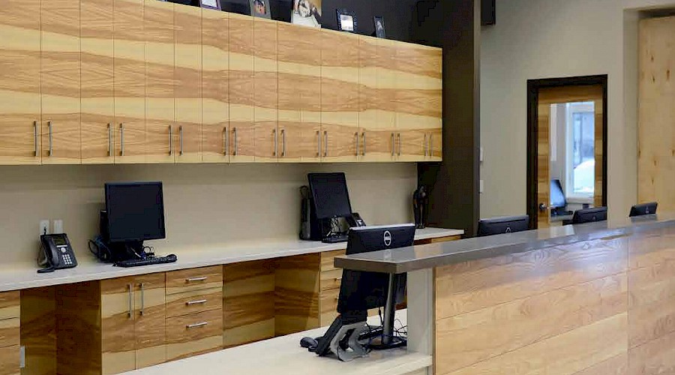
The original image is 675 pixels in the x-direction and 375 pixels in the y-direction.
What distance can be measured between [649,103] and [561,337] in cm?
430

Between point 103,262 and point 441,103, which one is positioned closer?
point 103,262

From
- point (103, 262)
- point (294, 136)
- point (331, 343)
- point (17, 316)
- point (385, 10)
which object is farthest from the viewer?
point (385, 10)

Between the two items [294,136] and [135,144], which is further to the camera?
[294,136]

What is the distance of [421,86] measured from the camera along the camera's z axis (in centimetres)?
707

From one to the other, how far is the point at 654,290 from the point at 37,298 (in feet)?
11.7

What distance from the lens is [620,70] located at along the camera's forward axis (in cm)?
741

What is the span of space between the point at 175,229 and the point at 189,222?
134 millimetres

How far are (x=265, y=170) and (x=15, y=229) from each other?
201 cm

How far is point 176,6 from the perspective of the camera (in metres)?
5.18

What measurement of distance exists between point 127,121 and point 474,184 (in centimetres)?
341

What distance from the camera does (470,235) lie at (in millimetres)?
7262

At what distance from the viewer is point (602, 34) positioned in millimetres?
7520

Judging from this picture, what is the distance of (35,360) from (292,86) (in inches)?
98.6

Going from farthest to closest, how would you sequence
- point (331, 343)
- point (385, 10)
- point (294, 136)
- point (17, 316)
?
1. point (385, 10)
2. point (294, 136)
3. point (17, 316)
4. point (331, 343)

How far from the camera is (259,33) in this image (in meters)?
5.68

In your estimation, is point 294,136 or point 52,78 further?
point 294,136

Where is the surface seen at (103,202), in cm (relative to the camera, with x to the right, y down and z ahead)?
(-148, 10, 521)

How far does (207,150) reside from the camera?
5.37 metres

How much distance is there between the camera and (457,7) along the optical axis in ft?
23.9

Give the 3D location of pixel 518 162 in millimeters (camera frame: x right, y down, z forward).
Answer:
(1799, -249, 8180)

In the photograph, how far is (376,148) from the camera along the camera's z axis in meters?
6.64

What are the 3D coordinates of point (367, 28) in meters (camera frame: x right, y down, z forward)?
(0.26, -1.36, 7.08)
